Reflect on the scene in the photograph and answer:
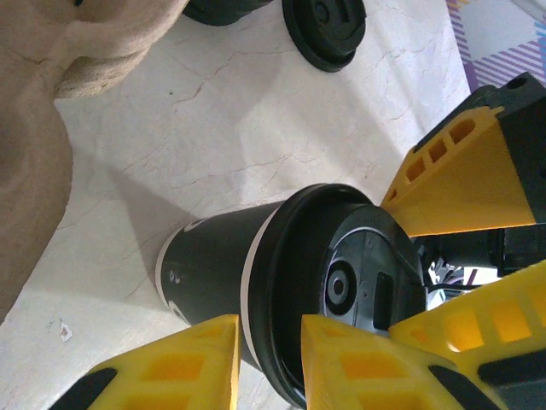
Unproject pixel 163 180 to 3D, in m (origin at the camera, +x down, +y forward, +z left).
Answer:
(-0.015, 0.203, 0.064)

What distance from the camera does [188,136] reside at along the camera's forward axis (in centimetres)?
21.5

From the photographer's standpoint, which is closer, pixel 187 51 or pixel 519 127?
pixel 519 127

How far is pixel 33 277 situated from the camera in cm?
16.0

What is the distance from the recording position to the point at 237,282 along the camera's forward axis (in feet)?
0.399

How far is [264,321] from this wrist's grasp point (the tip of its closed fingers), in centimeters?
1.4

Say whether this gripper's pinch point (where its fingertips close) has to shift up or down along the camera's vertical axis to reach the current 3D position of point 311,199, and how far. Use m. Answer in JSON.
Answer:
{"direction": "up", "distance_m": 0.038}

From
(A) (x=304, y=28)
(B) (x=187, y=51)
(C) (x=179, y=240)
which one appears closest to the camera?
(C) (x=179, y=240)

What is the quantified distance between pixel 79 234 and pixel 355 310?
14.2cm

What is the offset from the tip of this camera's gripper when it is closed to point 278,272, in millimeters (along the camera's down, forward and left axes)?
(-13, 18, -3)

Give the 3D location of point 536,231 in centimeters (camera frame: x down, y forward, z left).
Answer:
(2.5, 31.7, -25.7)

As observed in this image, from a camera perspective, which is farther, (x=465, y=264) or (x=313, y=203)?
(x=465, y=264)

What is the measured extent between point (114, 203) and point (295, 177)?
0.141 metres

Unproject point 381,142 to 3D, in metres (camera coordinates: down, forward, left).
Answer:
(-0.068, 0.356, -0.121)

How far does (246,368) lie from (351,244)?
0.162m

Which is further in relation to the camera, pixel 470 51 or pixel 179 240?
pixel 470 51

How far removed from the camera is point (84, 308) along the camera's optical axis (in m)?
0.174

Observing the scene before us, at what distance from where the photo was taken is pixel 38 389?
6.30 inches

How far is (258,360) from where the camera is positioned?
111 mm

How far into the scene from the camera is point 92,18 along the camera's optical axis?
0.392 feet

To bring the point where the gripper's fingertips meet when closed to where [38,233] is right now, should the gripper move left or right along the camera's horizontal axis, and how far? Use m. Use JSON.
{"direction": "left", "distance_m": 0.064}

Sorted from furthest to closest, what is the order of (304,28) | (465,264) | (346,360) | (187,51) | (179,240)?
(465,264) > (304,28) > (187,51) > (179,240) > (346,360)

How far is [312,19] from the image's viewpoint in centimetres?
26.4

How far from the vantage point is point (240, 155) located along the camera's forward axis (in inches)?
9.45

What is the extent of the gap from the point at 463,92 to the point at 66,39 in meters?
0.552

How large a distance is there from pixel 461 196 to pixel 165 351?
126 millimetres
